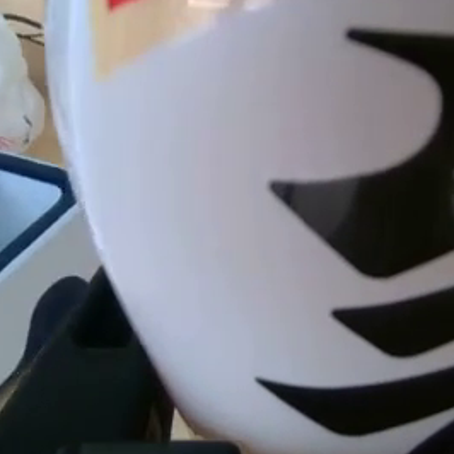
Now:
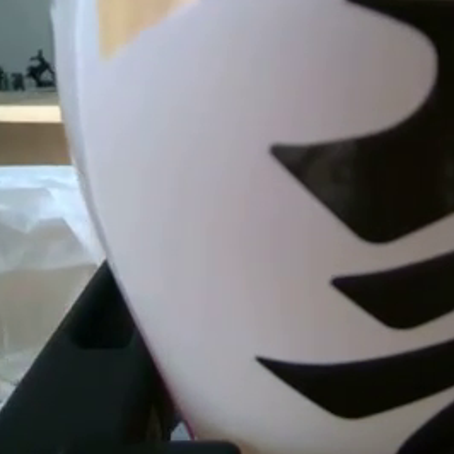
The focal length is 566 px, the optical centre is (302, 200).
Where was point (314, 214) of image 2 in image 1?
moved
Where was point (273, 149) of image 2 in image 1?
moved
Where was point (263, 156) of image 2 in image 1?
moved
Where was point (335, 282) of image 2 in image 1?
moved
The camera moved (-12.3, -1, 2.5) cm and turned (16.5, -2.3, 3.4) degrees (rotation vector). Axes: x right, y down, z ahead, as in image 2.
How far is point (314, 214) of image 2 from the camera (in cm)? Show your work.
In image 1: it moved, so can't triangulate
Depth ≈ 5.3 cm
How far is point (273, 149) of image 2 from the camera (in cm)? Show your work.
In image 1: it moved, so can't triangulate
Depth ≈ 5.1 cm
